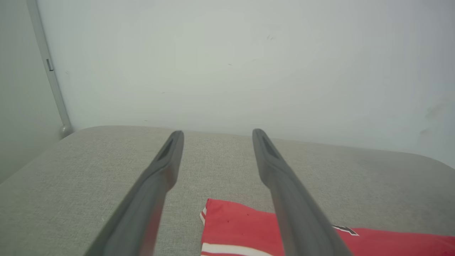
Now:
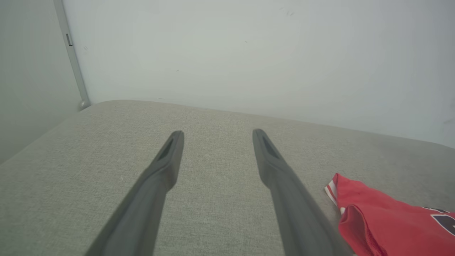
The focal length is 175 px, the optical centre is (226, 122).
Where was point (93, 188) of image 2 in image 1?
[73, 233]
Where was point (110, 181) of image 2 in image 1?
[90, 224]
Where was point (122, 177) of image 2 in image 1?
[103, 219]
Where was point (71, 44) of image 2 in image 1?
[52, 69]
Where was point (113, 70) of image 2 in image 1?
[96, 94]
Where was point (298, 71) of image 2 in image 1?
[281, 91]
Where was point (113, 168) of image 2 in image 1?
[94, 207]
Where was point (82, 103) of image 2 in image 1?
[63, 128]
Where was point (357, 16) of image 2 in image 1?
[333, 39]
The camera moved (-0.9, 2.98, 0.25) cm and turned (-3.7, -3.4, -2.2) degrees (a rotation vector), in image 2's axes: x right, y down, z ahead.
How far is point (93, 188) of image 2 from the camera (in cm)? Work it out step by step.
Match in image 1: (73, 233)
Lens distortion: too large to triangulate
Depth ~ 21.9 cm
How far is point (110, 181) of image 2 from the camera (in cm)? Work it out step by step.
Match in image 1: (90, 224)
Lens distortion: too large to triangulate
Depth ~ 23.0 cm
